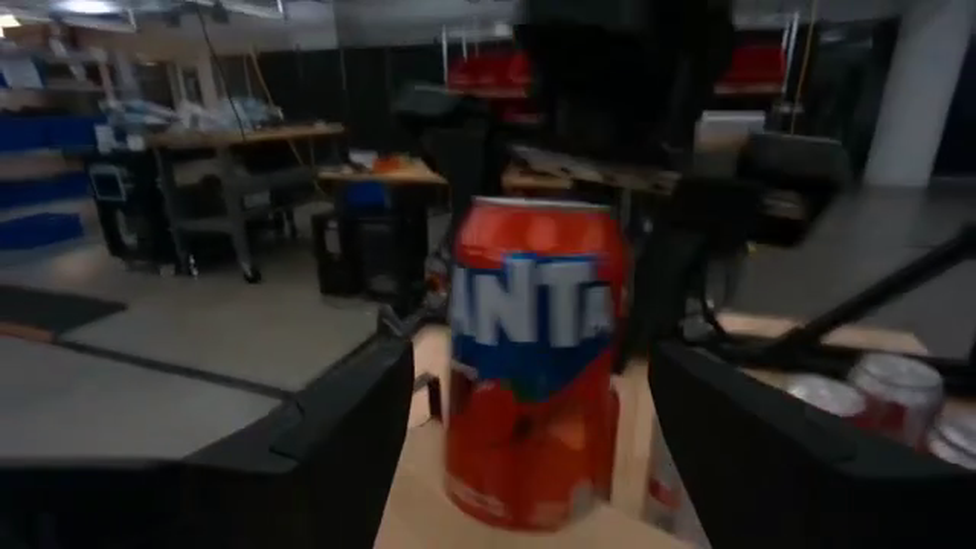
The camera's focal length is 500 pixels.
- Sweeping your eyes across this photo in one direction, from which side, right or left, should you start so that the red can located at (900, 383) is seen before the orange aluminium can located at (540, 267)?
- right
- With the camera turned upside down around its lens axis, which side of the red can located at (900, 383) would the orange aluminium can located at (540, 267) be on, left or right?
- right
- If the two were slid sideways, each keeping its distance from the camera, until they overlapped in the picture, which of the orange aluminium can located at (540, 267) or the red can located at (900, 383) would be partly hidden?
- the red can
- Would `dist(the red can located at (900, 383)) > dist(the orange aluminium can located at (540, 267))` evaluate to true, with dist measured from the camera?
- yes
